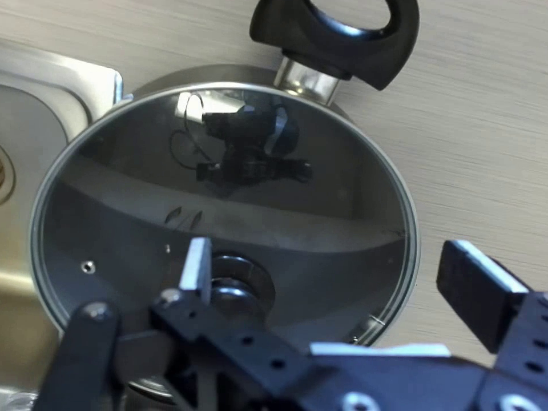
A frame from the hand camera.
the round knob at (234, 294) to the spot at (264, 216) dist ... 70 mm
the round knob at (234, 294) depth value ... 223 mm
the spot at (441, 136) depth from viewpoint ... 348 mm
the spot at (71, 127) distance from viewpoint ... 315 mm
